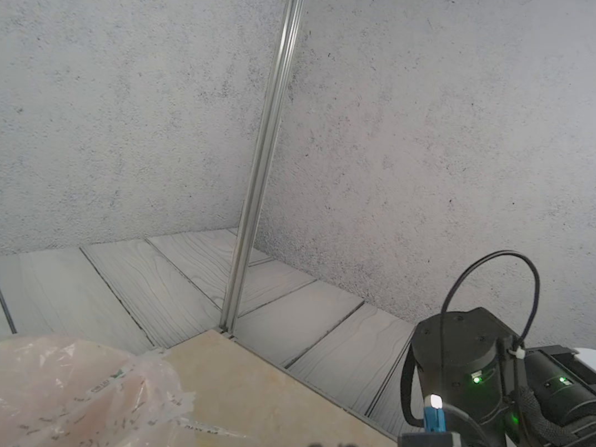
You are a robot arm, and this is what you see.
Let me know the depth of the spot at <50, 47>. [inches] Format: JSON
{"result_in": 19.3}

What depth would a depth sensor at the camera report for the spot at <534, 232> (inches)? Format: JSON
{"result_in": 25.1}

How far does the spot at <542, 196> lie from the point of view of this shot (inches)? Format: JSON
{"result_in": 24.7}

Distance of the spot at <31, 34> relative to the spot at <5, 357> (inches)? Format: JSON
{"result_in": 13.6}

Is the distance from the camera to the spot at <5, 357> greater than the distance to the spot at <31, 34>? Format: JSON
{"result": false}

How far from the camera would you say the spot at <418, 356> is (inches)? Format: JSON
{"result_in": 9.5}

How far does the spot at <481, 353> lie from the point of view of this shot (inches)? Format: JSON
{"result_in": 8.9}

